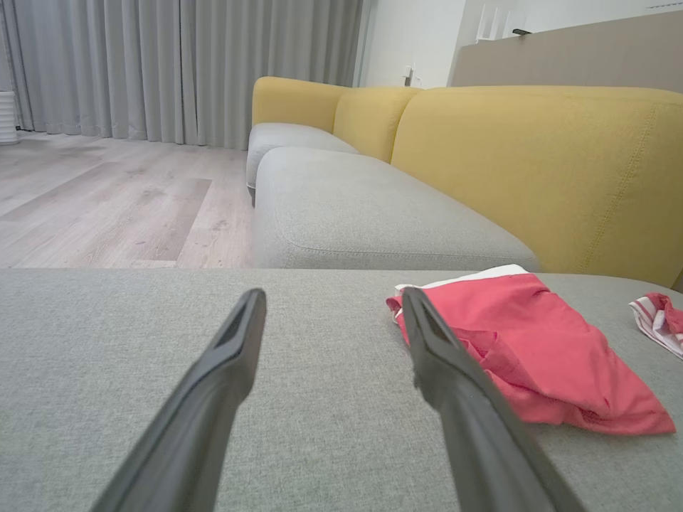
(1) Give me the range from the camera to point (511,128). Round it.
Solution: The distance from the camera to point (511,128) is 91 centimeters.
(2) Give me the range from the camera to point (78,250). Round it.
Solution: The distance from the camera to point (78,250) is 113 centimeters.
(3) Give me the range from the camera to point (494,400). Round it.
Solution: The distance from the camera to point (494,400) is 7 centimeters.
(4) Give me the range from the camera to point (269,229). Round it.
Solution: The distance from the camera to point (269,229) is 68 centimeters.
(5) Give me the range from the camera to point (23,73). Round it.
Solution: The distance from the camera to point (23,73) is 278 centimeters.
(6) Give me the range from the camera to point (158,43). Round it.
Solution: The distance from the camera to point (158,43) is 296 centimeters.
(7) I'd like the distance from the camera to point (298,126). Round it.
Solution: The camera depth at point (298,126) is 246 centimeters.
